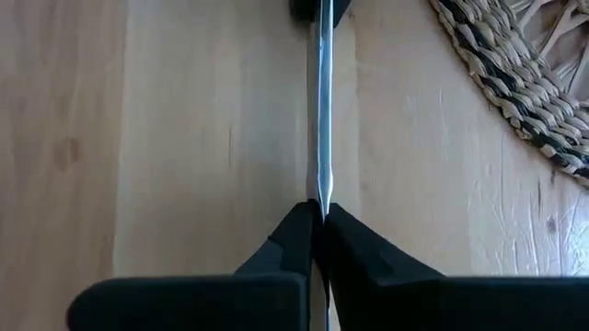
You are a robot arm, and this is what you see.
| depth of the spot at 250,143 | 10.3 centimeters |
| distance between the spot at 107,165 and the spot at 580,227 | 18.1 centimeters |
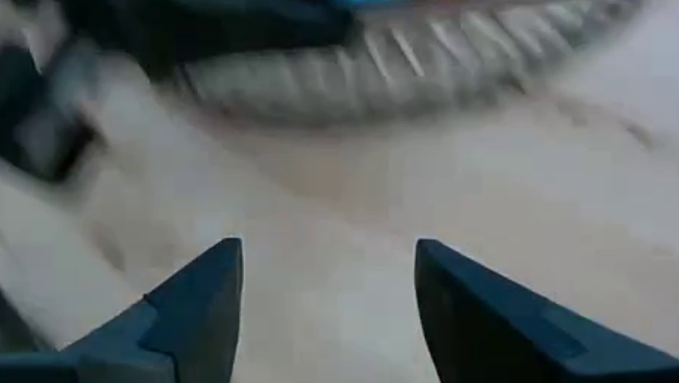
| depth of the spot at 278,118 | 24.8 centimeters |
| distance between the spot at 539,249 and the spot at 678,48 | 10.4 centimeters |
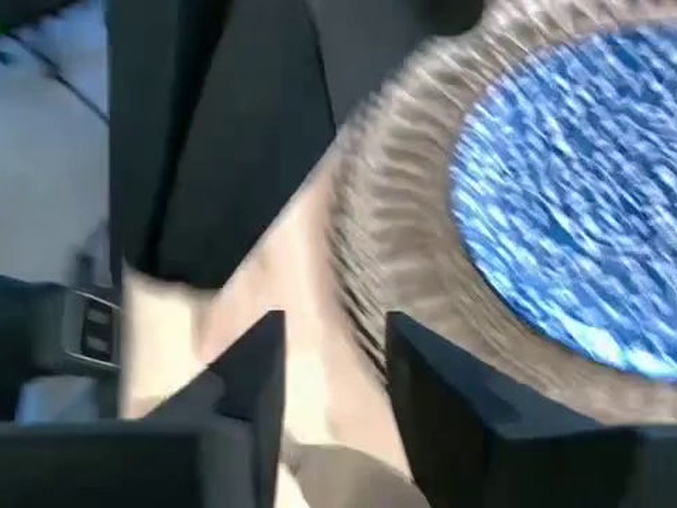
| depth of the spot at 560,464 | 4.7 centimeters |
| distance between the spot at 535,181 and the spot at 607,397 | 12.9 centimeters |
